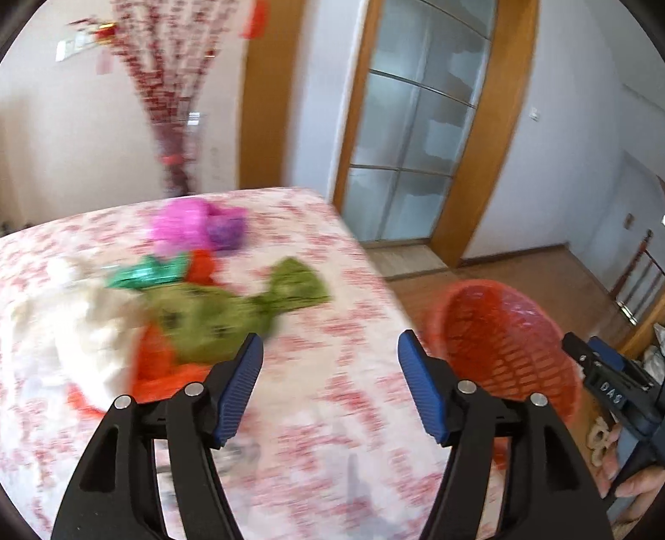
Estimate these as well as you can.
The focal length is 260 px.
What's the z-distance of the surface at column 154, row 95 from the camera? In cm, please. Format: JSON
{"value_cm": 32.3}
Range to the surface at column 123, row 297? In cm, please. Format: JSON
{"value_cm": 15.2}
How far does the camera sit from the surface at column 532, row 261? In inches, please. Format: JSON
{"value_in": 81.9}
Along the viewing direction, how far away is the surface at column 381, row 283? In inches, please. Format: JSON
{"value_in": 12.7}
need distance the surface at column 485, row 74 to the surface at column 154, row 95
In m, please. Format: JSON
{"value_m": 1.671}
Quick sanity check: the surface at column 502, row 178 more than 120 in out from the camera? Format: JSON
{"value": false}
